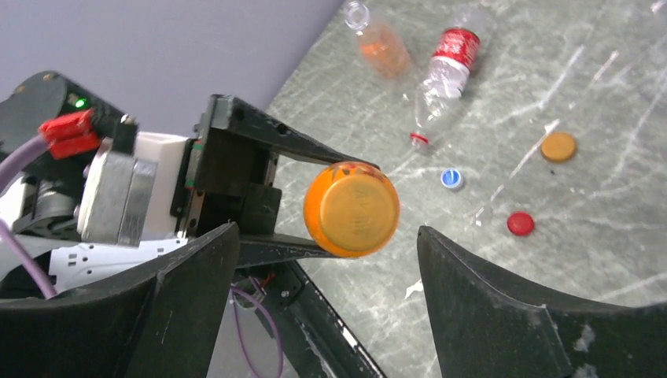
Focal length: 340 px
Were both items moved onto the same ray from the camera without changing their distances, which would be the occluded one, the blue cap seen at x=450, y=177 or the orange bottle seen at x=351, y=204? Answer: The blue cap
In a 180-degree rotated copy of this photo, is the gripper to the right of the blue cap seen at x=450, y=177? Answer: Yes
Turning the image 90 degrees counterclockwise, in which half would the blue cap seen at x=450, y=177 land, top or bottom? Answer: Top
